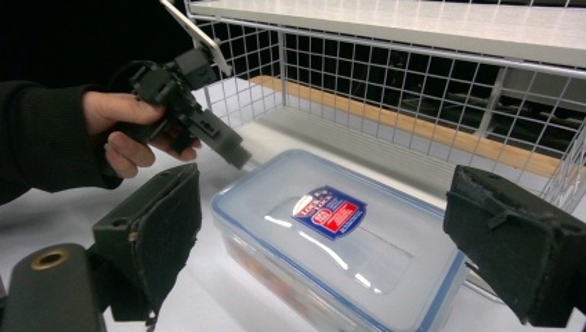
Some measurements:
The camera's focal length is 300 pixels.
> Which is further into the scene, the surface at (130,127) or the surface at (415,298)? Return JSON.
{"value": "surface at (130,127)"}
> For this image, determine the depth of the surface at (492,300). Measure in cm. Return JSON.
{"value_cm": 25.3}
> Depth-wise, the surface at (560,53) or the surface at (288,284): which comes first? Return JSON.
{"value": "surface at (560,53)"}
